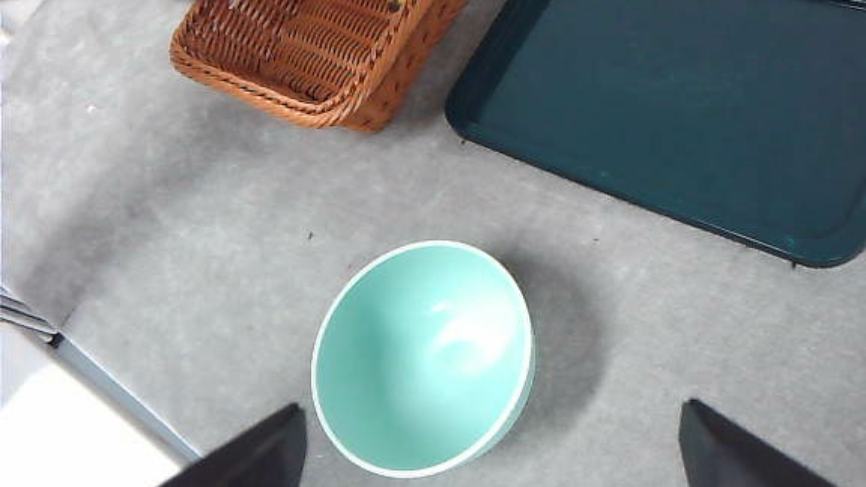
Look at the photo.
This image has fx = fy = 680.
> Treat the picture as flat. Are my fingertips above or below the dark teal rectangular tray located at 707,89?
Below.
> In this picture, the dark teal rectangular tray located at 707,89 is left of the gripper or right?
right
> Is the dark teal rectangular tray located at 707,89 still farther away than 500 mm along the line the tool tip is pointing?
No.
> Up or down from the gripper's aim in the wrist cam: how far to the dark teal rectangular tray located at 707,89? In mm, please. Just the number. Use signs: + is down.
-23
